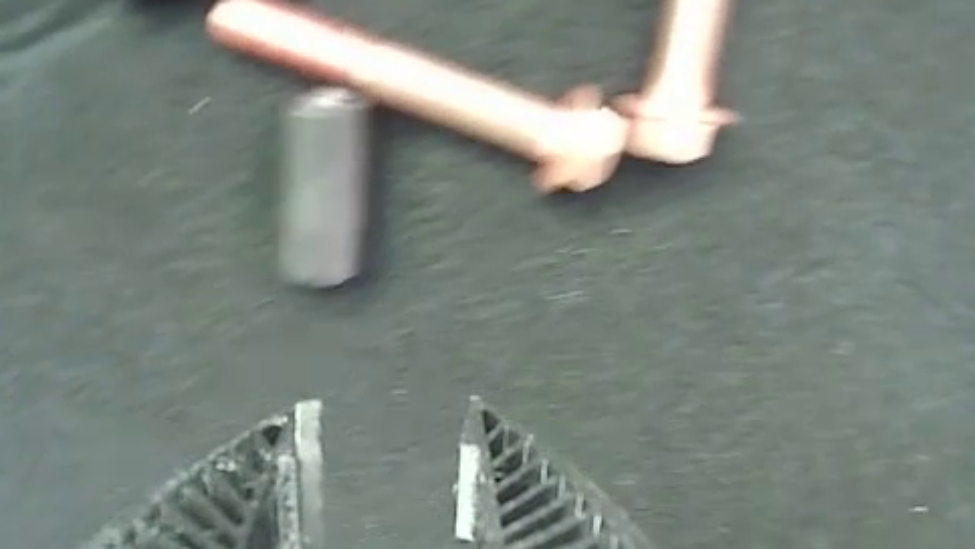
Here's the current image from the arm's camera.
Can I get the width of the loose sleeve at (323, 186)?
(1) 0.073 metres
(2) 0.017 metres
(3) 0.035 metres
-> 2
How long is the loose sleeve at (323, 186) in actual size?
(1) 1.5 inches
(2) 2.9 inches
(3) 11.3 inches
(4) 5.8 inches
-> 1
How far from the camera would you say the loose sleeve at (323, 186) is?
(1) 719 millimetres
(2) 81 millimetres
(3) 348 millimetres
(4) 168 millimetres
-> 4
